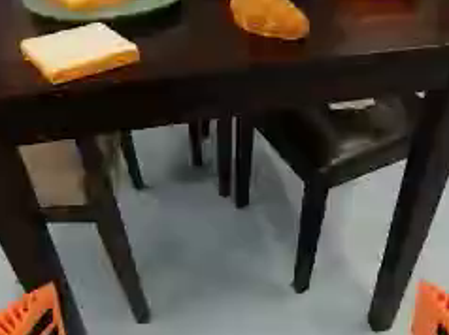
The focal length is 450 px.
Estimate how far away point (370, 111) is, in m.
1.057
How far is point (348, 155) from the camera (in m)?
0.970
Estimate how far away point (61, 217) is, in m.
0.865
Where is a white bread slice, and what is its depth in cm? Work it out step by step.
Location: (82, 51)
Endpoints: (32, 63), (127, 41)
Apparent size = √((127 - 32)² + (63 - 41)²) = 98 px
Real size ≈ 11.7 cm
Depth = focal length · real size / apparent size = 450 · 11.7 / 98 = 53.7 cm
